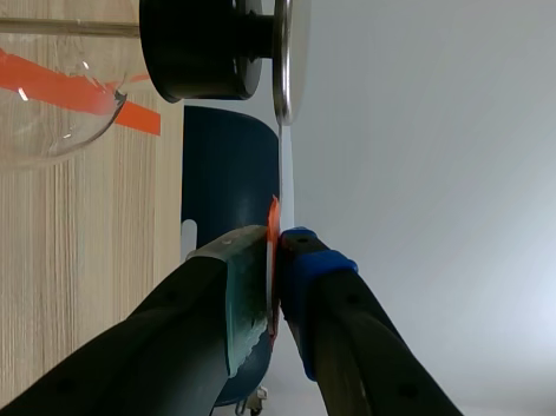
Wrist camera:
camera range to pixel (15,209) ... 27.1 centimeters.
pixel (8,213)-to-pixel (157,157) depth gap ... 19.8 centimeters.
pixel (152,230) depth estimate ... 46.1 centimeters.
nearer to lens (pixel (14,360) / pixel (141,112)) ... Pixel (14,360).
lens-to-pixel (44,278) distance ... 29.8 centimeters.
